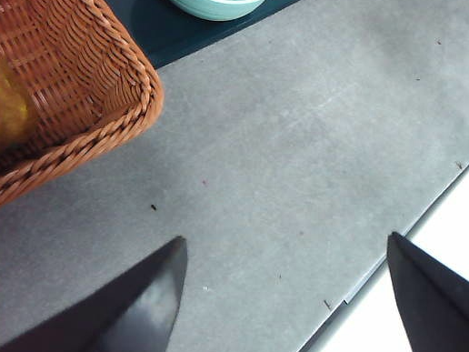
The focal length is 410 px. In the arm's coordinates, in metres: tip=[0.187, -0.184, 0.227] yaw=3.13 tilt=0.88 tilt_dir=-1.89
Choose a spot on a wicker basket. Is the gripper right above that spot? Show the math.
Wicker basket: pixel (93, 83)
Where the gripper would land: (193, 312)
Error right in the picture ≈ -0.093 m
Error up in the picture ≈ 0.151 m
Picture right, in the arm's axes = (cos(yaw), sin(yaw)) = (cos(3.13), sin(3.13)) = (-1.000, 0.012)
Picture up, in the arm's axes = (-sin(yaw), cos(yaw)) = (-0.012, -1.000)
Move = error right × picture right + error up × picture up = -0.093 × (-1.000, 0.012) + 0.151 × (-0.012, -1.000) = (0.091, -0.152) m
Goal = tip + move = (0.187, -0.184) + (0.091, -0.152) = (0.278, -0.336) m
Length of the move = √(0.091² + (-0.152)²) = 0.177 m
Lined up (within 0.02 m)? 0.177 ≥ 0.02, so no
